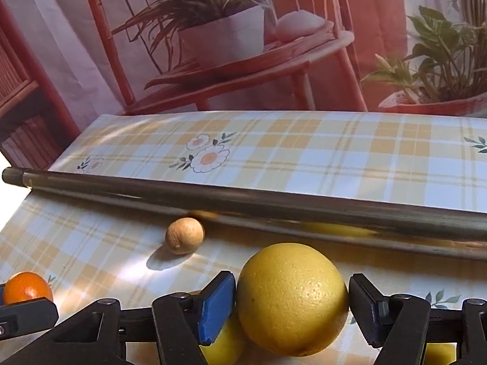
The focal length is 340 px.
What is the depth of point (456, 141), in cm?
25.1
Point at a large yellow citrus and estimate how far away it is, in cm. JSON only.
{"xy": [290, 290], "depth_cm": 12.2}
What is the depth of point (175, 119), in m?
0.40
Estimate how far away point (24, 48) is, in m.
0.39
